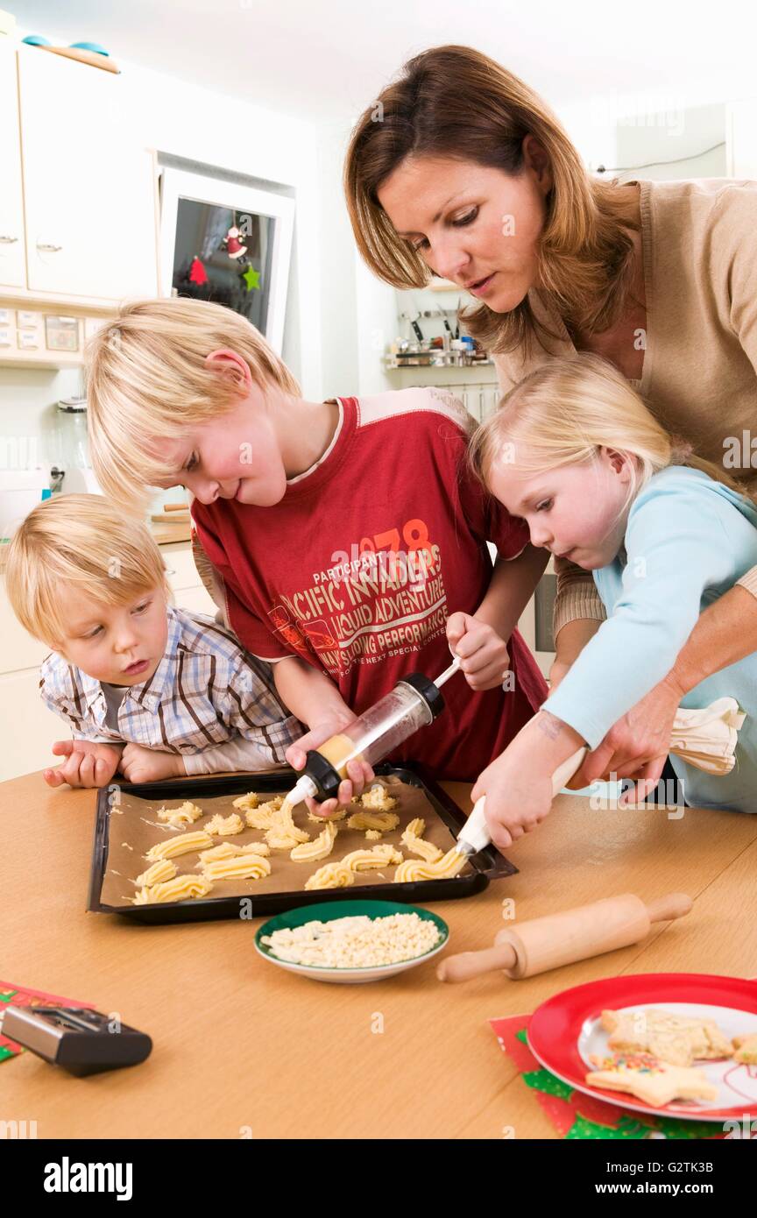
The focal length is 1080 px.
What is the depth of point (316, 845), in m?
1.221
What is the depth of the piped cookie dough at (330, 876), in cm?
112.4
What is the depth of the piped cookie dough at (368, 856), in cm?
117.8
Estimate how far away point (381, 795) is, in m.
1.374
